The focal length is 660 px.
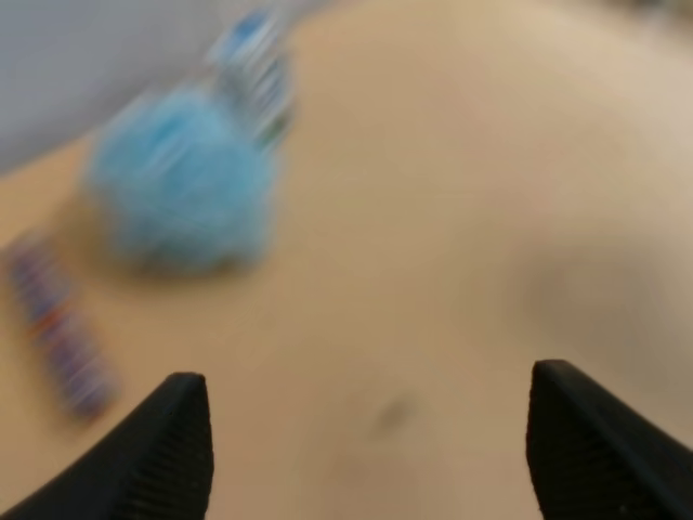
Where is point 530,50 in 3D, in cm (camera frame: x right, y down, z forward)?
(17.7, -20.8, 65.4)

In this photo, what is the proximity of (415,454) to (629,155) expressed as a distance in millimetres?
329

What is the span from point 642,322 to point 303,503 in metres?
0.262

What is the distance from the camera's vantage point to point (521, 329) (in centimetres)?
45.7

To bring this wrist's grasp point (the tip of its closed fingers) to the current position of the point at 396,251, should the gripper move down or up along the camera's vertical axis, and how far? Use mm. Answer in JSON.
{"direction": "up", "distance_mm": 35}

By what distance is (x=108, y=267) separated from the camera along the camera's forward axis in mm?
483

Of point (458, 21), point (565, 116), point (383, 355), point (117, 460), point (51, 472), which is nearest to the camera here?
point (117, 460)

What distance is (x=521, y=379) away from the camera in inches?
17.06

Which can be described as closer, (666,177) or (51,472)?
(51,472)

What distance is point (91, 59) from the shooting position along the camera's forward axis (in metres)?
0.585

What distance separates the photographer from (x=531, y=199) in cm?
53.1

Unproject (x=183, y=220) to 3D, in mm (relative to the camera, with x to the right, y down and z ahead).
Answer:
(-116, -29, 462)

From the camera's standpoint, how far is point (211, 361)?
17.19 inches

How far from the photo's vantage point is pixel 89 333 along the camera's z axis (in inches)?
17.63

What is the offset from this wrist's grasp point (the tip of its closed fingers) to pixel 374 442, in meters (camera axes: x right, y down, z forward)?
(0.011, 0.083, 0.285)

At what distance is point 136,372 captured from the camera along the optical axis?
0.430m

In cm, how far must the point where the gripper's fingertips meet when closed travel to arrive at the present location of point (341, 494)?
28.7

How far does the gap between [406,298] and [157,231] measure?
0.604 feet

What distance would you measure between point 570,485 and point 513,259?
0.405 m

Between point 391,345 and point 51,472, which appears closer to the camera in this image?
point 51,472

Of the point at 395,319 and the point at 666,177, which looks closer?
the point at 395,319

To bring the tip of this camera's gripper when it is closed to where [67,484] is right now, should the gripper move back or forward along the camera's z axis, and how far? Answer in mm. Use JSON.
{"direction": "back", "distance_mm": 38}

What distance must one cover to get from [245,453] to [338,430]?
58mm

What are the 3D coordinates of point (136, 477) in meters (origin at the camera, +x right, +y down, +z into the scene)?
(-0.027, 0.028, 0.085)

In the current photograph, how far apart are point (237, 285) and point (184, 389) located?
37.2 cm

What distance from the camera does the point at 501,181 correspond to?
0.543 m

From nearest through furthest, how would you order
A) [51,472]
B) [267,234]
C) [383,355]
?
[51,472] → [383,355] → [267,234]
